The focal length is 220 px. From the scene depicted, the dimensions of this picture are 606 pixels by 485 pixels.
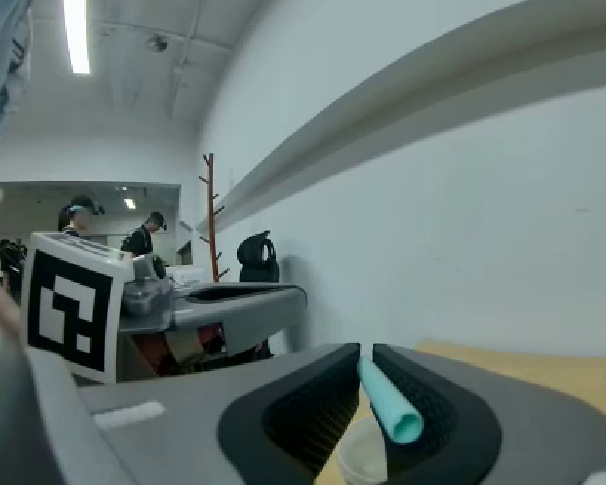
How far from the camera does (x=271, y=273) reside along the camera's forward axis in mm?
928

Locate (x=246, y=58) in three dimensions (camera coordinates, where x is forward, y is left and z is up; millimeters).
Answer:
(1415, 493, 1331)

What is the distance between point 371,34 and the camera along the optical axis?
0.463m

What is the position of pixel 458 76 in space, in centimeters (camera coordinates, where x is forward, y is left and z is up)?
(40.2, -37.6, 44.3)

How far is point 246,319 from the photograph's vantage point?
15.2cm

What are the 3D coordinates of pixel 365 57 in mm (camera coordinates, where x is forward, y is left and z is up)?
(486, -139, 507)

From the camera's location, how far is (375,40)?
1.482 ft

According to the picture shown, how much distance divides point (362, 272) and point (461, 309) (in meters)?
0.355

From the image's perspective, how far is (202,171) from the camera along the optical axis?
8.692 feet

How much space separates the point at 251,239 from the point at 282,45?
3.245 feet

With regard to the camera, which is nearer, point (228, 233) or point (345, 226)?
point (345, 226)

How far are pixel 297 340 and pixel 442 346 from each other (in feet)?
2.823

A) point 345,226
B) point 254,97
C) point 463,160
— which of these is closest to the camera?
point 463,160

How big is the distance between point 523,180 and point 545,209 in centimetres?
8.2

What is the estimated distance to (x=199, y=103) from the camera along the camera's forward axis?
2819 millimetres

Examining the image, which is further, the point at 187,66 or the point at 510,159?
the point at 187,66

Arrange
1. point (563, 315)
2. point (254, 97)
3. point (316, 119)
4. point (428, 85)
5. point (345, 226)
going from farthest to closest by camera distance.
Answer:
1. point (254, 97)
2. point (345, 226)
3. point (316, 119)
4. point (428, 85)
5. point (563, 315)

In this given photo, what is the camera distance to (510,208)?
1.138 ft

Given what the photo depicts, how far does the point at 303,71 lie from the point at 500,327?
1062 mm

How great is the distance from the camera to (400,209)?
600 millimetres

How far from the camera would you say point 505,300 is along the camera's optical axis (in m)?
0.366

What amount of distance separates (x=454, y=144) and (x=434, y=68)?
0.205 m
